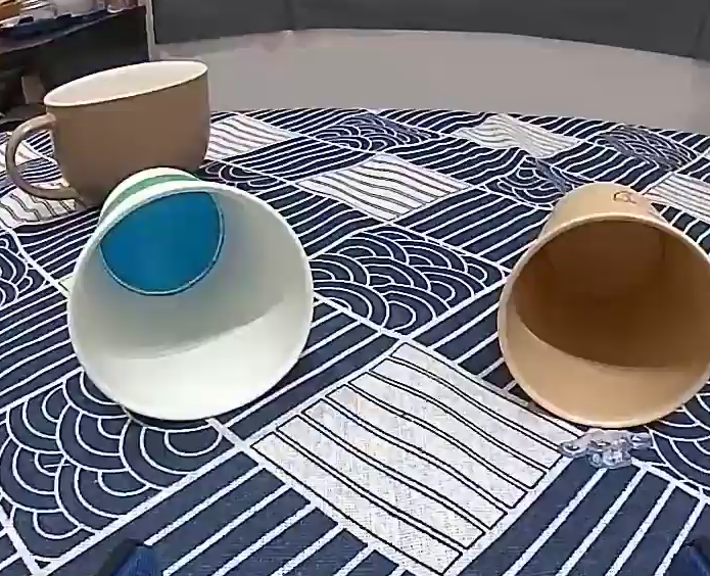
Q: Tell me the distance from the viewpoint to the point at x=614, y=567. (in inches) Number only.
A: 5.6
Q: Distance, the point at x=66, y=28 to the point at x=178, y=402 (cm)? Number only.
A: 82.1
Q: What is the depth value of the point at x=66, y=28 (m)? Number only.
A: 0.799
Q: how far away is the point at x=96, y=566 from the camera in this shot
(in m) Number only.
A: 0.146
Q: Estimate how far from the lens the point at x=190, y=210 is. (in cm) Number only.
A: 25.2
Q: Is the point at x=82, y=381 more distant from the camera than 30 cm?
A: no
